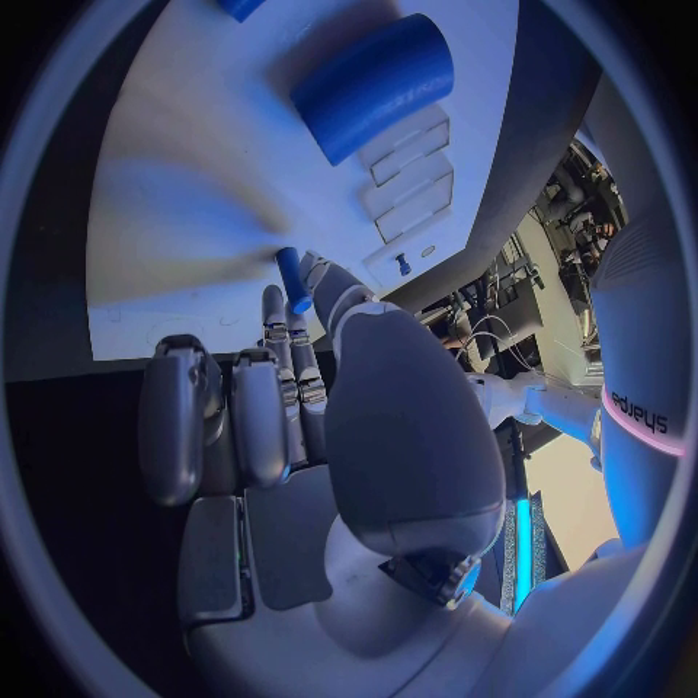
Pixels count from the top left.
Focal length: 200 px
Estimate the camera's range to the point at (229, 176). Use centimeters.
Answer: Looks like 7.6 cm.
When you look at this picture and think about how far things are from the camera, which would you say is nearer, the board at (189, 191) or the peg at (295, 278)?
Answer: The board is closer to the camera.
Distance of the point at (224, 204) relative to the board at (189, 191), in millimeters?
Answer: Somewhere around 22 mm.
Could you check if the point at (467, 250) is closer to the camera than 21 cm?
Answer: No.
